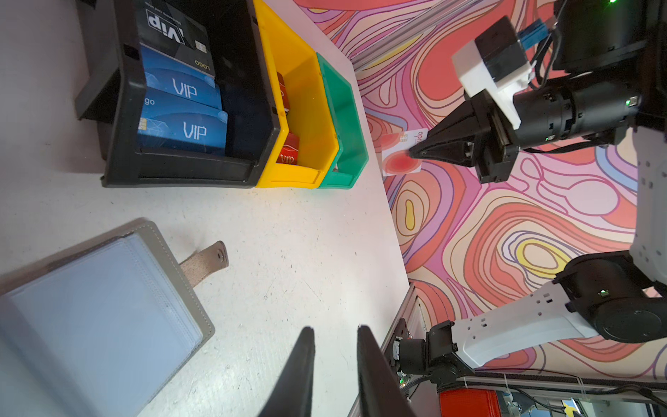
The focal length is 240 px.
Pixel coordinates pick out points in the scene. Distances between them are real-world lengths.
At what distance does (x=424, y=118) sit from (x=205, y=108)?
0.695 m

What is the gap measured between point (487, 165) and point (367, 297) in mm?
322

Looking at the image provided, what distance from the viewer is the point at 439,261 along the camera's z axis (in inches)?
29.89

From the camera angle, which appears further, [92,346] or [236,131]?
[236,131]

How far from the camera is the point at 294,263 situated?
1.057 feet

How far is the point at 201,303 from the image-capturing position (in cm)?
20.8

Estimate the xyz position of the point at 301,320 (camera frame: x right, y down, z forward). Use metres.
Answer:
(-0.041, 0.136, 0.309)

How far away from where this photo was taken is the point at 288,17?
0.468m

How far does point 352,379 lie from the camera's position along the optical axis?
37.5 centimetres

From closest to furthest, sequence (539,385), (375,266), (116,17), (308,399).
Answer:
(308,399) → (116,17) → (375,266) → (539,385)

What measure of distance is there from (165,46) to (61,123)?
0.101 meters

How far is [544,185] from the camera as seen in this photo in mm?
616

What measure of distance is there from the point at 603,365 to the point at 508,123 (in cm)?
76.5

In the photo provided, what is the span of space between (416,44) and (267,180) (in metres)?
0.744

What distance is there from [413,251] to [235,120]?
700mm

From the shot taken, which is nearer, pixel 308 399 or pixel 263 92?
pixel 308 399

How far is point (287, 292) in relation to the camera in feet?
0.981

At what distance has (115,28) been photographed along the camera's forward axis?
0.418 feet

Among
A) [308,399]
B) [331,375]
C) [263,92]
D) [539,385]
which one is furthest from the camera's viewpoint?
[539,385]

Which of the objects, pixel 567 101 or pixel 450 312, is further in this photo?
pixel 450 312

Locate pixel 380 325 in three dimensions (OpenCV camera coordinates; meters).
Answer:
(0.101, 0.234, 0.506)

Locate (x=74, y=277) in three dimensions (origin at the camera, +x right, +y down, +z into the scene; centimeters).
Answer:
(-15.3, 3.8, 14.1)

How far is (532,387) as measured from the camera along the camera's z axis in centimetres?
65.0
